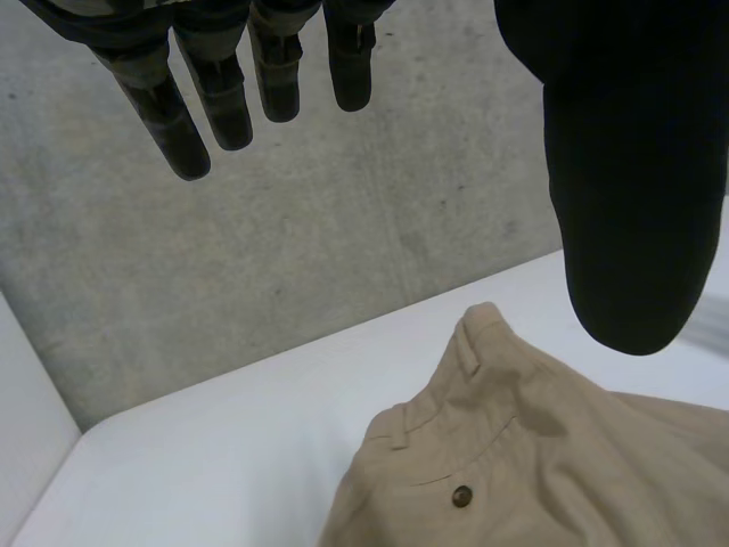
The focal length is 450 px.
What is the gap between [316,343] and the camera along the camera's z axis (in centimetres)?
74.3

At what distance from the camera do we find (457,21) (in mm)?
695

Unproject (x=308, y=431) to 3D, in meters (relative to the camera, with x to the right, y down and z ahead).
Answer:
(-0.065, 0.175, 0.507)

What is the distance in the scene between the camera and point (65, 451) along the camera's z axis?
2.041 feet

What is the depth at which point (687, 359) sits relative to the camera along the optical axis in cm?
43.8

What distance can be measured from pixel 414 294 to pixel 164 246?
0.411 meters

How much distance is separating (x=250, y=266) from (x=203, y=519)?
1.251ft

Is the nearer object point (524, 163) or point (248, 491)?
point (248, 491)

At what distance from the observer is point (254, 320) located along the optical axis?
729 millimetres

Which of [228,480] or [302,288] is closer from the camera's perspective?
[228,480]

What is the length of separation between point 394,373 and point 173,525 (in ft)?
0.962

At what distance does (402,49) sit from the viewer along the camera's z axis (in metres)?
0.686

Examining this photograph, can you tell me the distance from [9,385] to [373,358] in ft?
1.552

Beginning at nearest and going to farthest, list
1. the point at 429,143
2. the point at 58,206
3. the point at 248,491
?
the point at 248,491 < the point at 58,206 < the point at 429,143

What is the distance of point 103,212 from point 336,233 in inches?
13.49

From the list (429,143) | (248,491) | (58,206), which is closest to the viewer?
(248,491)

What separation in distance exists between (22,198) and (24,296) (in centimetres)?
14.0

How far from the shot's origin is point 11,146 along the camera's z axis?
59.1 centimetres

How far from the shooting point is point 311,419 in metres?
0.529

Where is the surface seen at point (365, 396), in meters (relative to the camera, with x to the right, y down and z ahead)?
(-0.001, 0.145, 0.546)

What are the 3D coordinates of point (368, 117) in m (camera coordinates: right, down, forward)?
(0.005, -0.249, 0.698)

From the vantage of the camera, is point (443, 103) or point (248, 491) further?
point (443, 103)

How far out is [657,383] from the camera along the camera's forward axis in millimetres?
419
